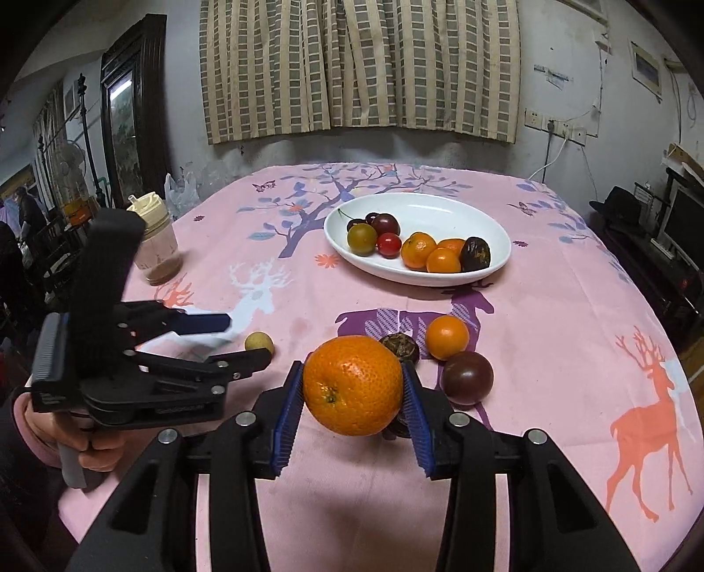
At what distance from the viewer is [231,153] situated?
3.907 feet

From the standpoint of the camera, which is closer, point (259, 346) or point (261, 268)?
point (259, 346)

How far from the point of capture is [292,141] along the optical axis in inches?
43.52

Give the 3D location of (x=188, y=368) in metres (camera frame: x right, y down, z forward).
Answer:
(-0.097, 0.041, 0.135)

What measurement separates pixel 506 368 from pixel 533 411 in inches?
1.91

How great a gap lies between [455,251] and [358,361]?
0.224 metres

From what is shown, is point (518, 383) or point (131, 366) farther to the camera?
point (518, 383)

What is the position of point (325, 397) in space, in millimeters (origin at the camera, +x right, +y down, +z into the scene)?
(-12, 41, 109)

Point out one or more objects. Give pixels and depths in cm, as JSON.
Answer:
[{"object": "lidded drink cup", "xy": [154, 240], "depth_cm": 29.2}, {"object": "dark plum", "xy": [467, 377], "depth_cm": 17.2}, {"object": "white oval plate", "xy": [440, 206], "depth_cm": 43.0}, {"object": "small tangerine", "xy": [447, 337], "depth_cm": 20.6}]

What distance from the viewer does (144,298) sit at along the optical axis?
1.015 feet

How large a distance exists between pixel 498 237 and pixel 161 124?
1.805 meters

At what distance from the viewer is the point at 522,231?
397mm

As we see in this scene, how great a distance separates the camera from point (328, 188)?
0.553 m

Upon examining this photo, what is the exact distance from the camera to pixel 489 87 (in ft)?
2.285

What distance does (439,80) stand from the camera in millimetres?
757

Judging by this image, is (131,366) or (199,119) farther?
(199,119)

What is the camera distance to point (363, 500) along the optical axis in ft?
0.448

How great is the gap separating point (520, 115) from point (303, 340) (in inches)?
49.42
